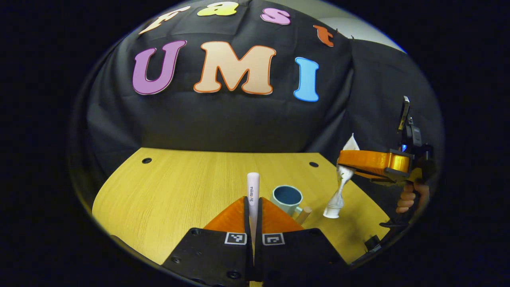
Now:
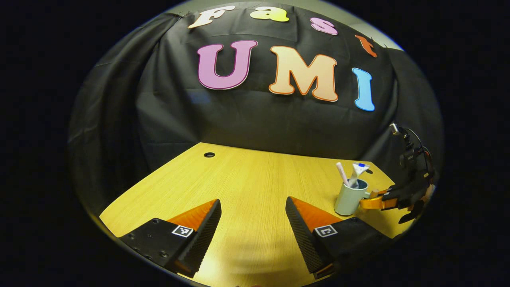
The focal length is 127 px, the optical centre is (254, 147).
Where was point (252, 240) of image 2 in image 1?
hidden
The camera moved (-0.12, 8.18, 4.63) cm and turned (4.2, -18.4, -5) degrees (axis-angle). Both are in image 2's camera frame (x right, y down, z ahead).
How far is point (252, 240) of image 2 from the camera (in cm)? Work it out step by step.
Same point in image 1: hidden, so can't triangulate
Depth ~ 20.4 cm
